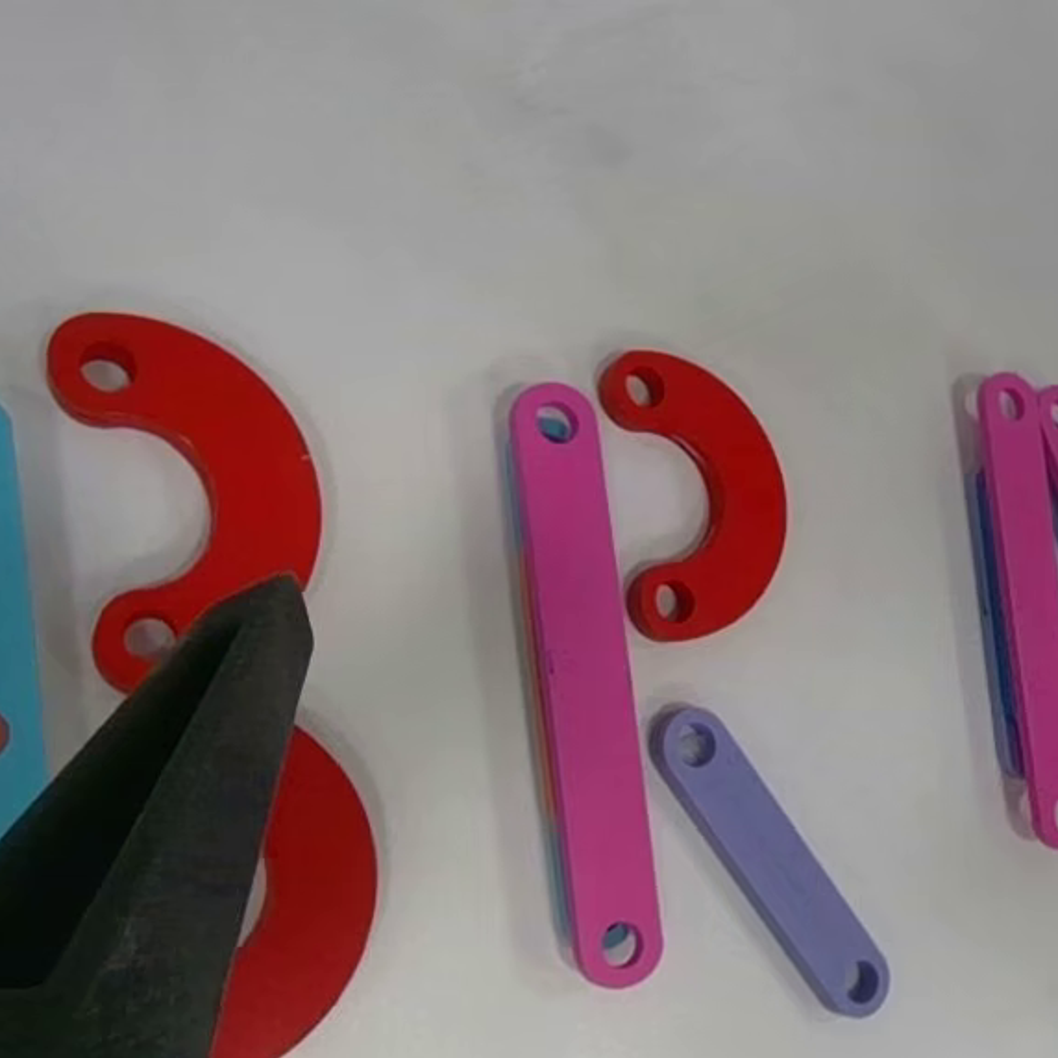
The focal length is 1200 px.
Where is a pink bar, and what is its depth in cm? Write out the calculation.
Location: (557, 465)
Edges: (547, 383), (620, 986)
Size in the image = √((620 - 547)² + (986 - 383)²) = 607 px
True size ≈ 13.1 cm
Distance from the camera = focal length × true size / size in the image = 1200 × 13.1 / 607 = 25.9 cm
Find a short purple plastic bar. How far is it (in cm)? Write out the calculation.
Location: (698, 755)
Edges: (666, 710), (873, 1010)
Size in the image = √((873 - 666)² + (1010 - 710)²) = 364 px
True size ≈ 9.0 cm
Distance from the camera = focal length × true size / size in the image = 1200 × 9.0 / 364 = 29.7 cm
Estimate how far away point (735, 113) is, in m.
0.311
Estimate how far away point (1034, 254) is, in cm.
36.0
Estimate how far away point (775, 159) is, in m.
0.316
